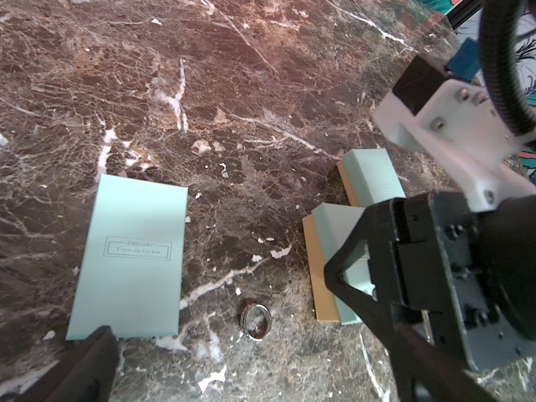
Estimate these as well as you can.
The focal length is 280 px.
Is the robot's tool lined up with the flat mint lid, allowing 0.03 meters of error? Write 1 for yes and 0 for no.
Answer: 0
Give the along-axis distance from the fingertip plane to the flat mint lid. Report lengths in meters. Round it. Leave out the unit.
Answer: 0.06
